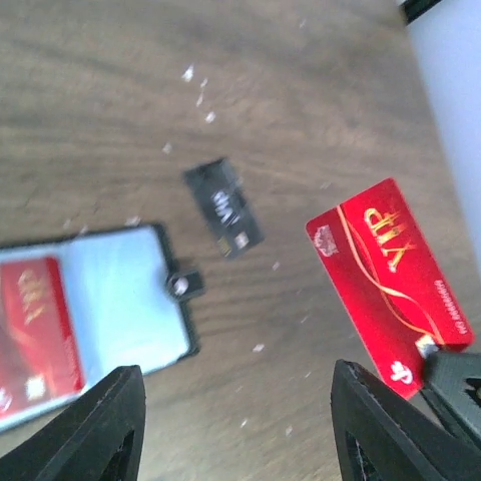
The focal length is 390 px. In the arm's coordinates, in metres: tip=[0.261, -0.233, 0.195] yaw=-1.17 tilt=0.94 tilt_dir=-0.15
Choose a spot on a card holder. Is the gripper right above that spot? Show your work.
Card holder: pixel (128, 320)
Spot straight below the gripper: (63, 381)
Gap right in the picture ≈ 0.036 m
Gap up in the picture ≈ 0.039 m
Picture right, in the arm's axes = (cos(yaw), sin(yaw)) = (cos(-1.17), sin(-1.17)) = (0.390, -0.921)
Picture up, in the arm's axes = (-sin(yaw), cos(yaw)) = (0.921, 0.390)
Move = gap right × picture right + gap up × picture up = 0.036 × (0.390, -0.921) + 0.039 × (0.921, 0.390) = (0.050, -0.018) m
Target = tip + move = (0.261, -0.233) + (0.050, -0.018) = (0.311, -0.251) m
Length of the move = √(0.050² + (-0.018)²) = 0.053 m
Lined up (within 0.02 m)? 0.053 ≥ 0.02, so no
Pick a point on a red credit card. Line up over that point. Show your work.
Red credit card: pixel (376, 256)
Spot straight below the gripper: (63, 381)
Gap right in the picture ≈ 0.085 m
Gap up in the picture ≈ 0.052 m
Picture right, in the arm's axes = (cos(yaw), sin(yaw)) = (cos(-1.17), sin(-1.17)) = (0.390, -0.921)
Picture up, in the arm's axes = (-sin(yaw), cos(yaw)) = (0.921, 0.390)
Move = gap right × picture right + gap up × picture up = 0.085 × (0.390, -0.921) + 0.052 × (0.921, 0.390) = (0.081, -0.058) m
Target = tip + move = (0.261, -0.233) + (0.081, -0.058) = (0.342, -0.291) m
Length of the move = √(0.081² + (-0.058)²) = 0.100 m
Lined up already (within 0.02 m)? 0.100 ≥ 0.02, so no
